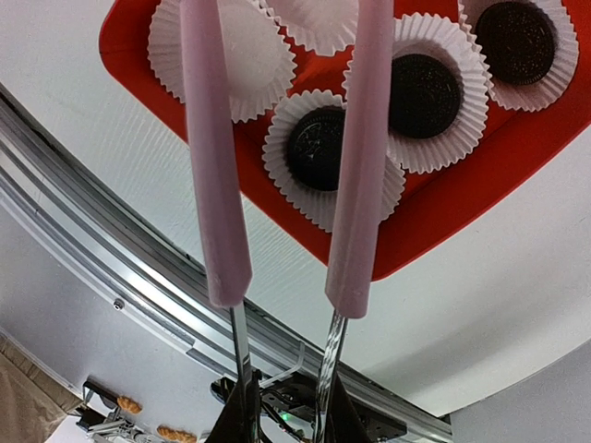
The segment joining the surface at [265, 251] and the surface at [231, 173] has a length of 17.3 centimetres.
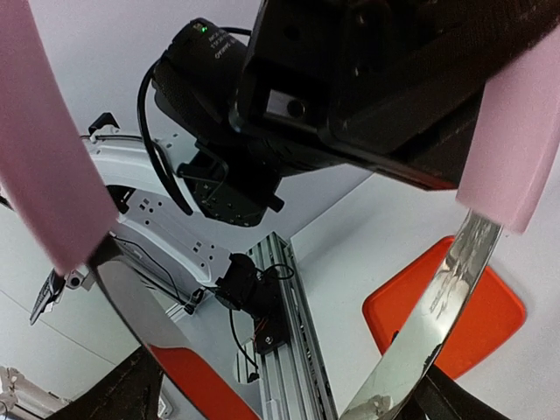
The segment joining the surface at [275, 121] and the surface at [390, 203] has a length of 50.5 centimetres.
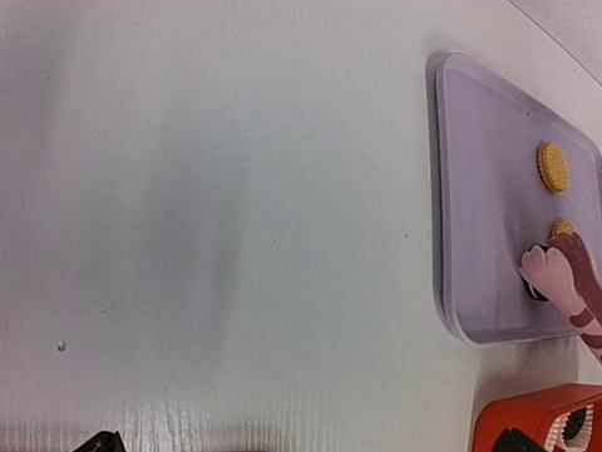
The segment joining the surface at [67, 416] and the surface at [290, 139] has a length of 17.6 centimetres.
